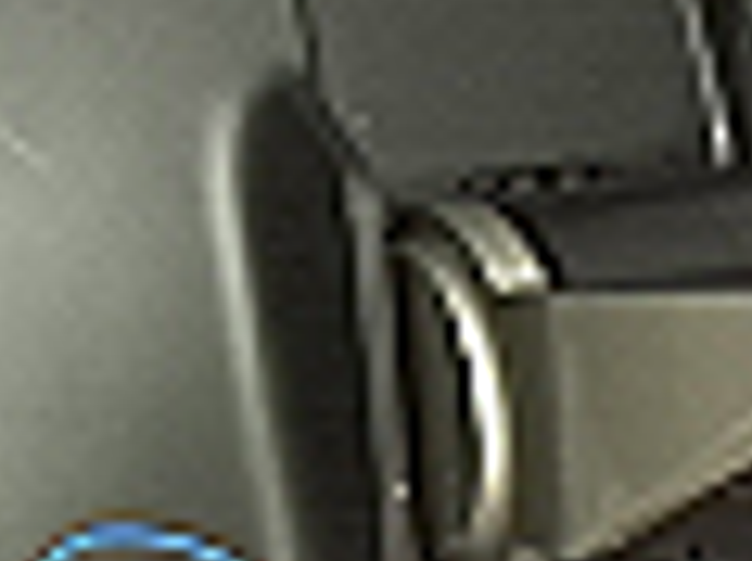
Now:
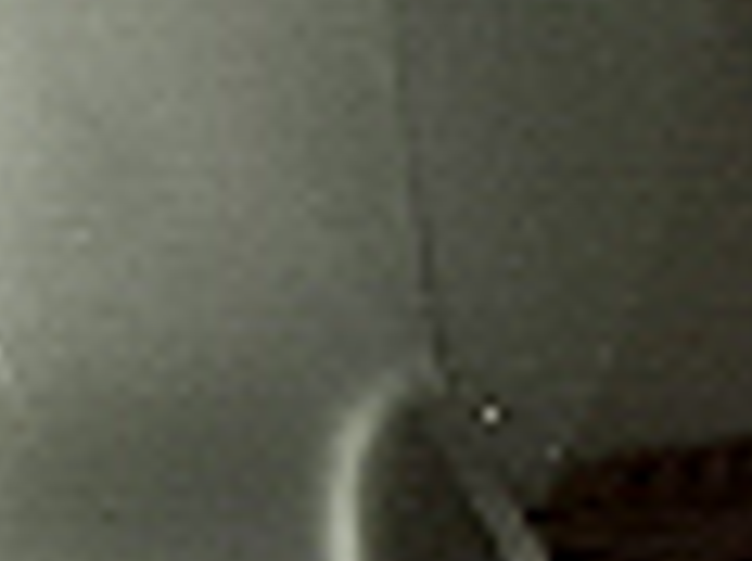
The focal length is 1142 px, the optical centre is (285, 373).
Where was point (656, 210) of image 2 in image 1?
out of view
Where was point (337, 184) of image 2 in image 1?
out of view
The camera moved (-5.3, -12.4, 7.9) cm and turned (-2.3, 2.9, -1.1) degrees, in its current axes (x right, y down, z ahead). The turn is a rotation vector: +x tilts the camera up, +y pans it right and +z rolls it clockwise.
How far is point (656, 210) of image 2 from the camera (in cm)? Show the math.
Match in image 1: out of view, so can't triangulate
Depth by eye: about 37.7 cm
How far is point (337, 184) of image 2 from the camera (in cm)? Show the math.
Match in image 1: out of view, so can't triangulate
Depth by eye: about 30.9 cm
